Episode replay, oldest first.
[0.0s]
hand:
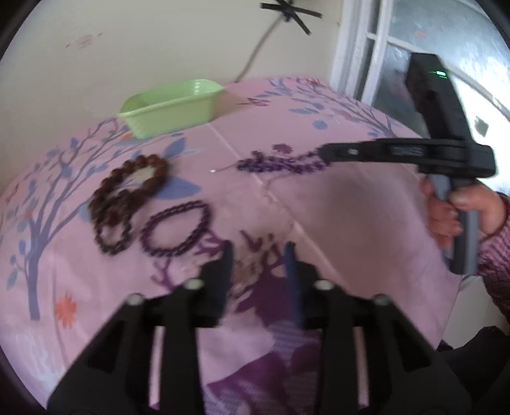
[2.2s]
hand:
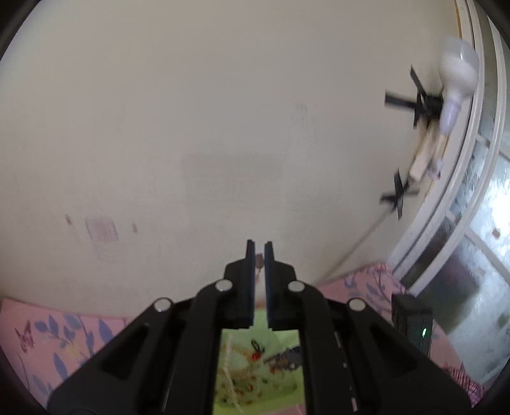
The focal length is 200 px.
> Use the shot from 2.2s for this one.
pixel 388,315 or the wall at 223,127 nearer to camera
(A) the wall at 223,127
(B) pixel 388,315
A
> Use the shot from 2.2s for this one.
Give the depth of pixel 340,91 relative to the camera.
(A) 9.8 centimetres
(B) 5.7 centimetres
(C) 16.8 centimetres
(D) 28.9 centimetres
C
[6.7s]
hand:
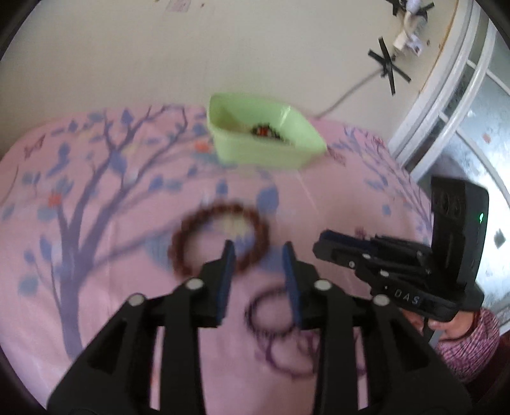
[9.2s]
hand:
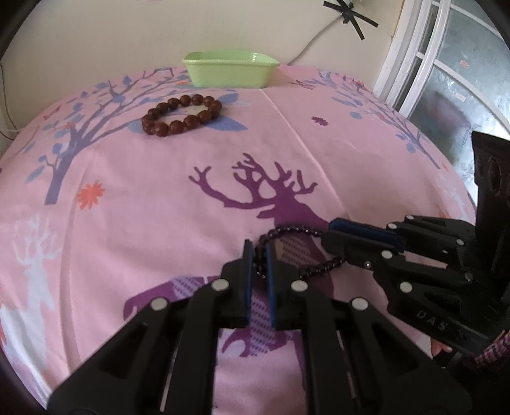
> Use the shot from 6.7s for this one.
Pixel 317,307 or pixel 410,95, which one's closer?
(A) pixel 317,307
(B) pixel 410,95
A
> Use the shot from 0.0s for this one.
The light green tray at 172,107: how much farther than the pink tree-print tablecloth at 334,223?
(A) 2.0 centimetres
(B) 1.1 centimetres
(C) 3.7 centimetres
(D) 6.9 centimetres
D
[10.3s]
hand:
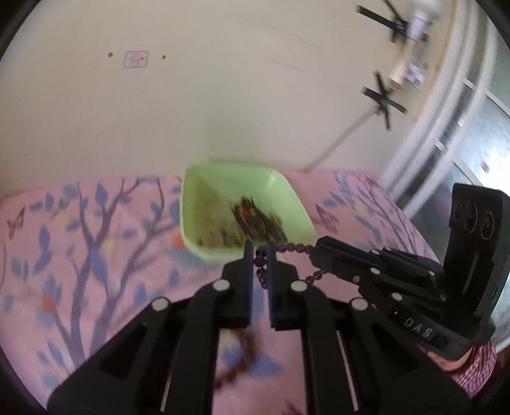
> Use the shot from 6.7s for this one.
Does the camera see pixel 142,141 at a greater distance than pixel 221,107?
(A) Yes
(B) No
B
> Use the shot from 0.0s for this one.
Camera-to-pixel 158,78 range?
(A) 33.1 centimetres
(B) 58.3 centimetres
A
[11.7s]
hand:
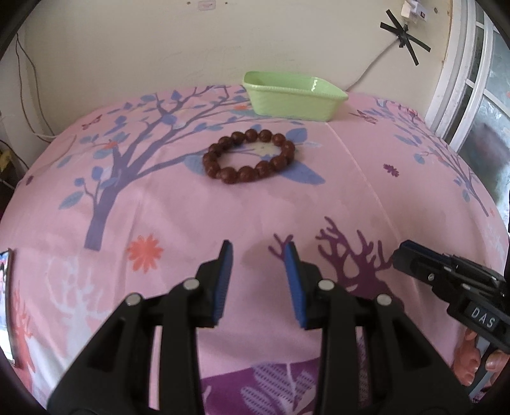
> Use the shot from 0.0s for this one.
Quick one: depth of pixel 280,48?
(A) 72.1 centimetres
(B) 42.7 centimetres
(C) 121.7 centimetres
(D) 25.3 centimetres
B
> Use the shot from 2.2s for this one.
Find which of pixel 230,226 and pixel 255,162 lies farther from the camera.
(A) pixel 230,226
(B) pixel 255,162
A
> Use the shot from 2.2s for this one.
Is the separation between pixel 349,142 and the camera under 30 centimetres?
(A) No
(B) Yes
B
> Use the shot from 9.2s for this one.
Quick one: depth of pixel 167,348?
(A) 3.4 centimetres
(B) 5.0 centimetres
B
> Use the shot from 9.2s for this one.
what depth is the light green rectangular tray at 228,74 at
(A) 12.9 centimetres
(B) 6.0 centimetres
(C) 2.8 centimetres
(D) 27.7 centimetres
D
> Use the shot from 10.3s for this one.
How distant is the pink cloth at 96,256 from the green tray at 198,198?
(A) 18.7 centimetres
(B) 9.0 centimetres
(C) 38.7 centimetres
A
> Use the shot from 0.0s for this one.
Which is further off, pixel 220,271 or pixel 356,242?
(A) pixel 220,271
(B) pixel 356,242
B
